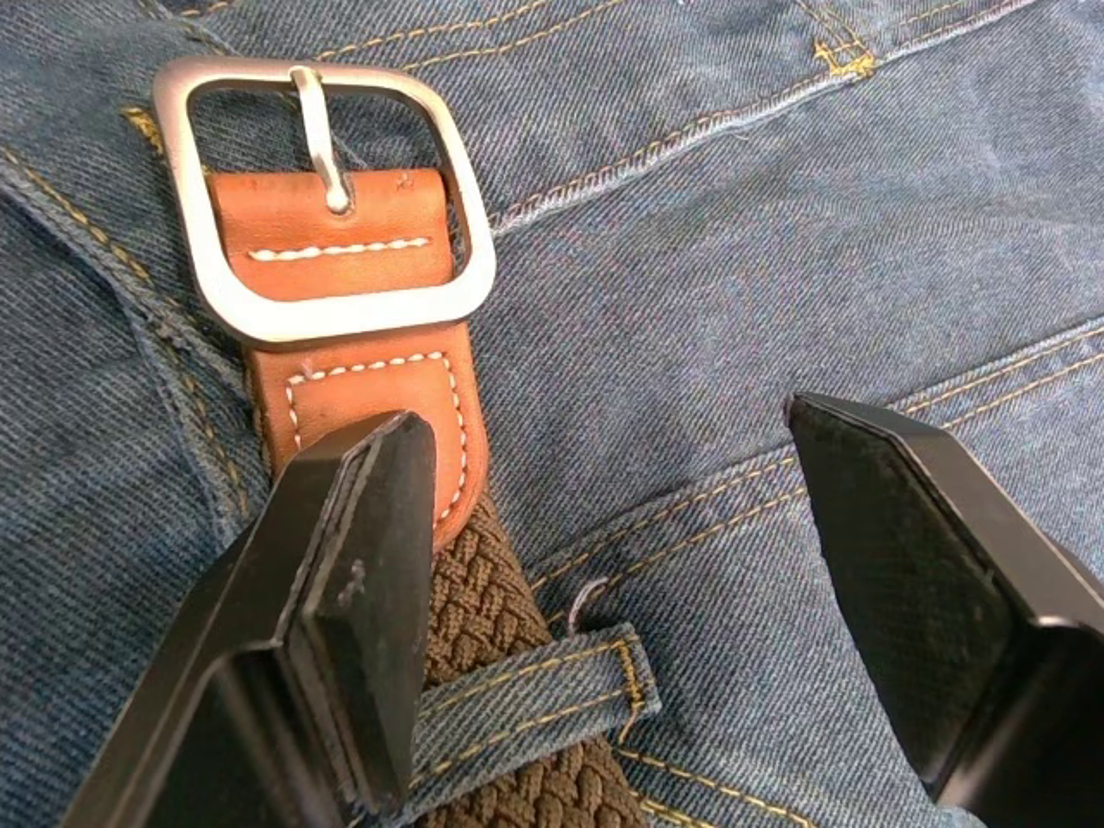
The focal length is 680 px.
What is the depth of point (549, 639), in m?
0.101
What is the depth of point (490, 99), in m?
0.128
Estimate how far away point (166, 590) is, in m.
0.089
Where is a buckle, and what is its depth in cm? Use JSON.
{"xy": [269, 323], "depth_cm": 9.2}
